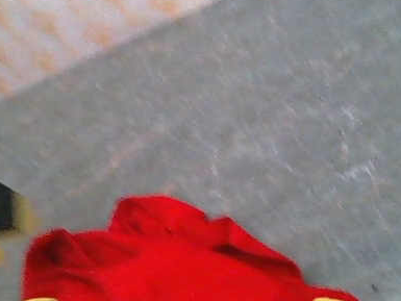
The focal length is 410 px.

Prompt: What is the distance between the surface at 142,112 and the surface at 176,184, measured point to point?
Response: The 3D distance between the surface at 142,112 and the surface at 176,184 comes to 155 mm.

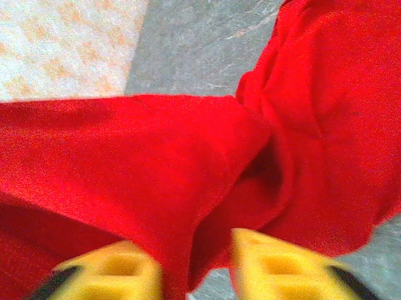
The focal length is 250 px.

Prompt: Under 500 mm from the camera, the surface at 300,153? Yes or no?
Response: yes

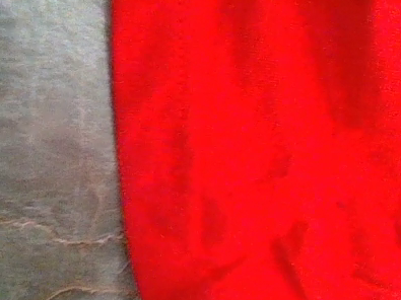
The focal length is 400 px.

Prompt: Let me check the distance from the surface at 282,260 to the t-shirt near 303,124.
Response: A straight line from the surface at 282,260 to the t-shirt near 303,124 would be 42 mm long.

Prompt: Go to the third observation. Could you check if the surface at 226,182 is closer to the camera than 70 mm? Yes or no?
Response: no

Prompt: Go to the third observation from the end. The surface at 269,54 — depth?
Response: The surface at 269,54 is at a depth of 508 mm.

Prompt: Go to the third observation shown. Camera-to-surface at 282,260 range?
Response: From the lens, the surface at 282,260 is about 123 mm away.

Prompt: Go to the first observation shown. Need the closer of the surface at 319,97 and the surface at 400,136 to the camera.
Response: Of the surface at 319,97 and the surface at 400,136, the camera is closer to the surface at 400,136.

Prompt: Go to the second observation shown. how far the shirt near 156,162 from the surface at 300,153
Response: As the crow flies, the shirt near 156,162 to the surface at 300,153 is 154 mm.

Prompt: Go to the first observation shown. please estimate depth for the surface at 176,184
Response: In camera coordinates, the surface at 176,184 has a depth of 460 mm.

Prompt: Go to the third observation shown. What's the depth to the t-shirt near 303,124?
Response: Relative to the camera, the t-shirt near 303,124 sits at a depth of 117 mm.

